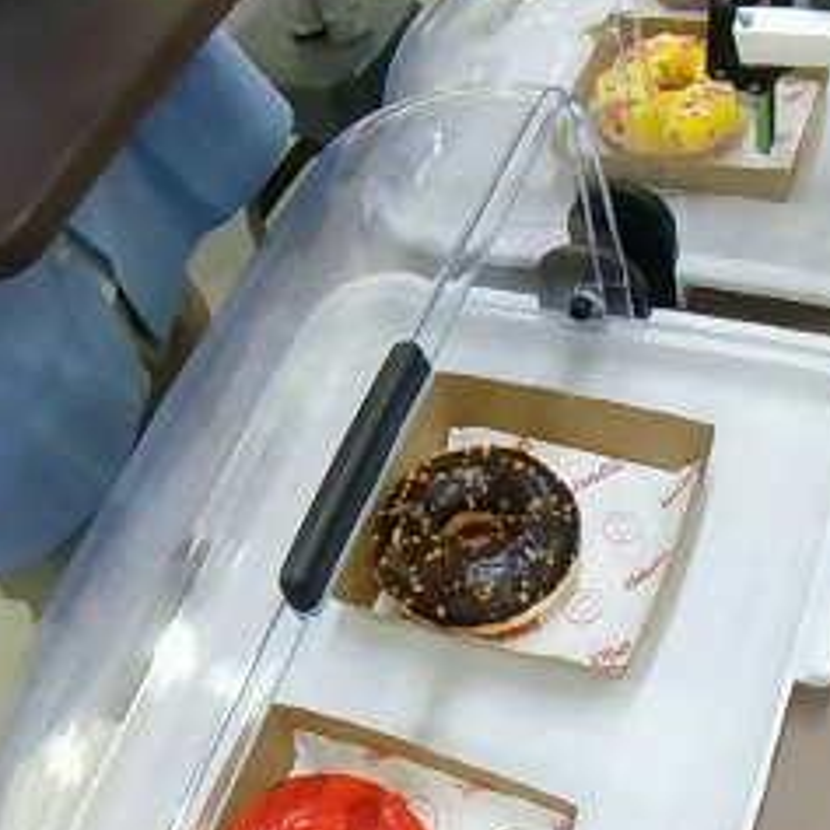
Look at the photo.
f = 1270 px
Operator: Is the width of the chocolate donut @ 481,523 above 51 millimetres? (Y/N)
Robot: Y.
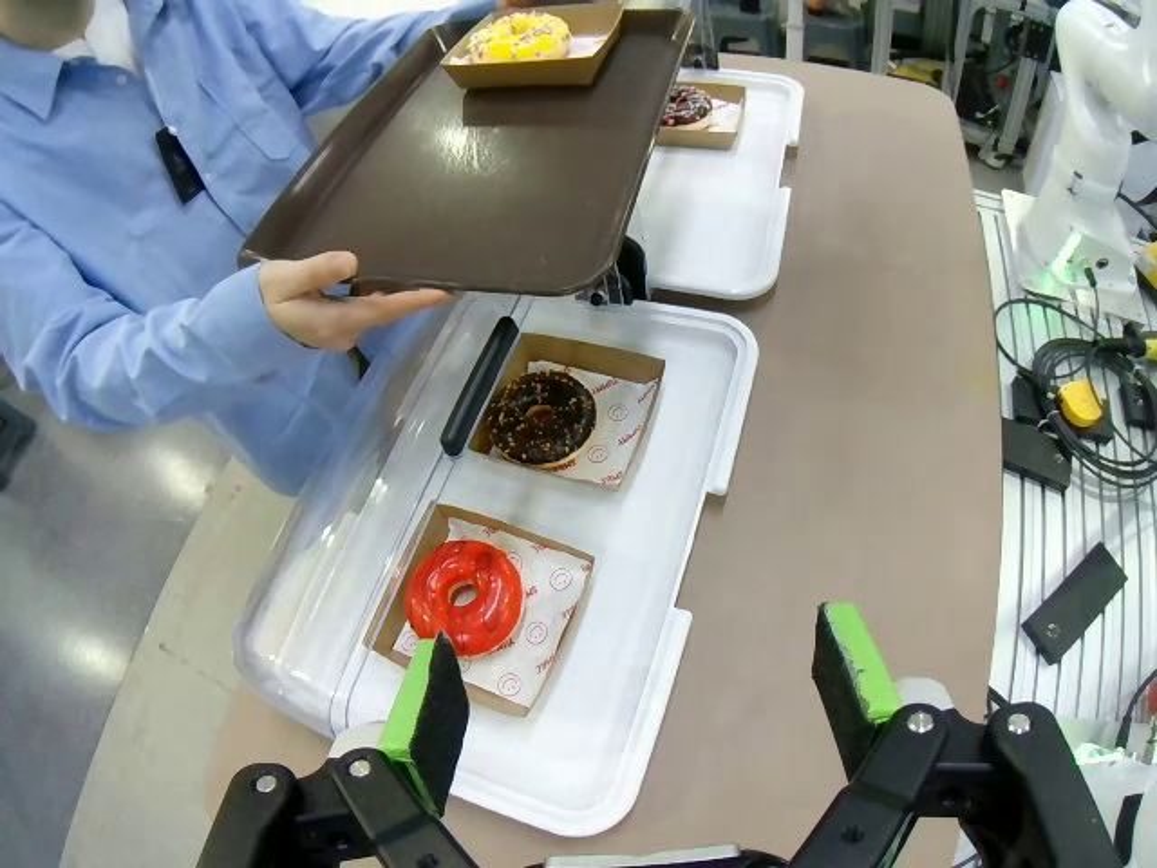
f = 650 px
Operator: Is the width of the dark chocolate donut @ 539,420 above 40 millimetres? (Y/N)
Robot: Y.
